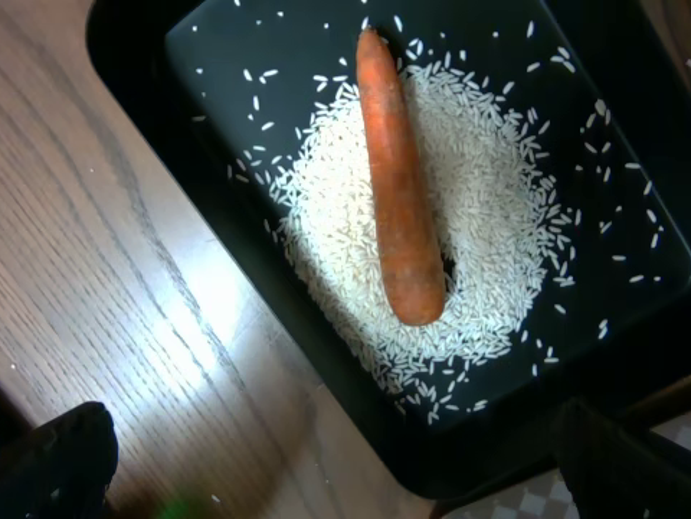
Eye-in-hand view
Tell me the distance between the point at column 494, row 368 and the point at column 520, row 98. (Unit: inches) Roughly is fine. 5
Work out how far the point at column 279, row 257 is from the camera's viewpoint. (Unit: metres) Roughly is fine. 0.24
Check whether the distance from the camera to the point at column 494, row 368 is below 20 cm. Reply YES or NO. NO.
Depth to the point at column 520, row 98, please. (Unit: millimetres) 217
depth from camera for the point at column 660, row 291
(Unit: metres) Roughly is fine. 0.23
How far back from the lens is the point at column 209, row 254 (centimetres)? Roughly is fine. 24
